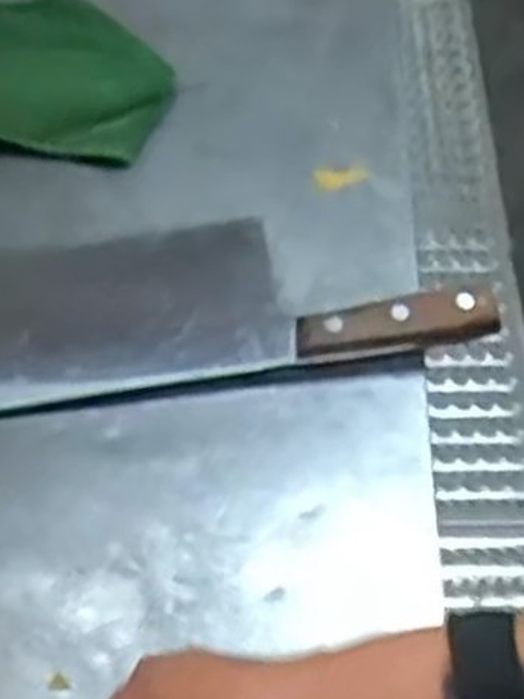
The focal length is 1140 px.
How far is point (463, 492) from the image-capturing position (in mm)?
1572

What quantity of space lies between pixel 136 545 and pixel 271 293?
0.17 metres

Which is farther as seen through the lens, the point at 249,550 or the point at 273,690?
the point at 249,550

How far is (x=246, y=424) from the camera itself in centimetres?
62.5

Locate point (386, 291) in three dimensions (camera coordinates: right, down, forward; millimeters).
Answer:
(73, -33, 680)

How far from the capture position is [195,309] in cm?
65.6

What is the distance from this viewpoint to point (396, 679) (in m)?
0.40

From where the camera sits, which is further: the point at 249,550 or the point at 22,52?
the point at 22,52

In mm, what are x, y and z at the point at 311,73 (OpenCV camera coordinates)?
(34, -182, 793)

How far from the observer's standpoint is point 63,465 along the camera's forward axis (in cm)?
60.6

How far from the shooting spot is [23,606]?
55.4cm

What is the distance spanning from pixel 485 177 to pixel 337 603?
1.52 meters

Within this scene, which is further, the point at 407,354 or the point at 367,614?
the point at 407,354

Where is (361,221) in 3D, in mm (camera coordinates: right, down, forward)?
(62, -78, 720)

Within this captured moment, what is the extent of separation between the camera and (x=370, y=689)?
396 mm

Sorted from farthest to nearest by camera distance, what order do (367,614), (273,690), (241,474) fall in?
(241,474) → (367,614) → (273,690)

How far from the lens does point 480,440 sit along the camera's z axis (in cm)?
162.7

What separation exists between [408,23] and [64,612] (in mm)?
1953

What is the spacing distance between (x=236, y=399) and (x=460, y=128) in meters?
1.61

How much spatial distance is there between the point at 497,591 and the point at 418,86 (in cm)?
107.2

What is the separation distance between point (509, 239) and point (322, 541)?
136.9cm

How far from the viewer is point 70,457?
0.61 metres

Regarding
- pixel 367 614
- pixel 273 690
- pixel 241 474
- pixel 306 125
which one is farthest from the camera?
pixel 306 125
